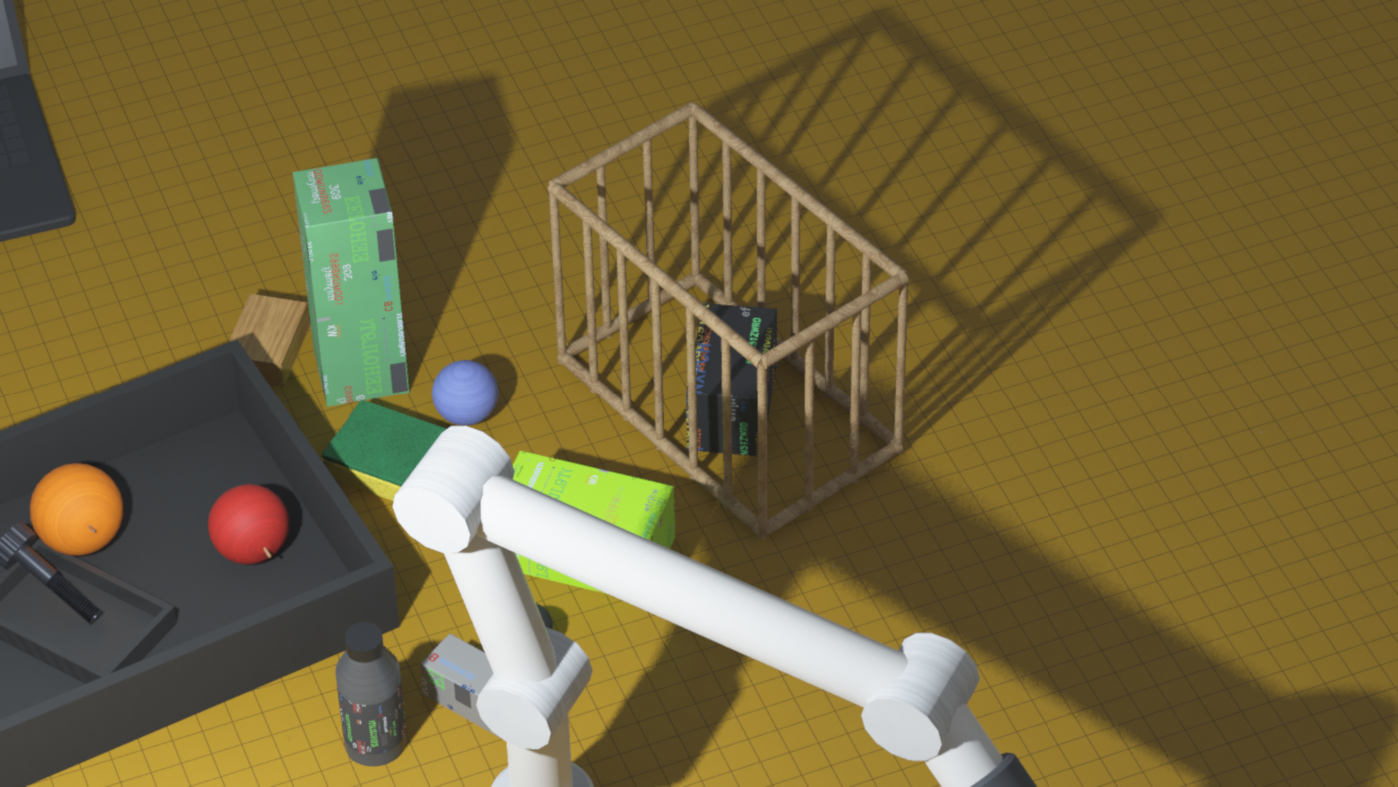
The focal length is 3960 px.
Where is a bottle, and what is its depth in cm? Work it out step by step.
Pixel: (370, 698)
Opposite edges: (337, 698), (402, 690)
Apparent span = sqrt((402 - 337)^2 + (698 - 690)^2) = 65 px
True span: about 5.0 cm
Depth = focal length * true span / apparent span = 3960 * 5.0 / 65 = 304.6 cm
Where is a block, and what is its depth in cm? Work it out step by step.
Pixel: (272, 334)
Opposite edges: (236, 321), (299, 348)
Apparent span = sqrt((299 - 236)^2 + (348 - 321)^2) = 69 px
True span: about 6.0 cm
Depth = focal length * true span / apparent span = 3960 * 6.0 / 69 = 344.3 cm
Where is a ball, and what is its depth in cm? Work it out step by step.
Pixel: (465, 393)
Opposite edges: (442, 369), (488, 416)
Apparent span = sqrt((488 - 442)^2 + (416 - 369)^2) = 66 px
True span: about 5.6 cm
Depth = focal length * true span / apparent span = 3960 * 5.6 / 66 = 336.0 cm
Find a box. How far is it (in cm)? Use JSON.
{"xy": [742, 379], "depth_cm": 333.6}
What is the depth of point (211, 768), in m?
3.143
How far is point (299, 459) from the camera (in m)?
3.291
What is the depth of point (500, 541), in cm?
285.1
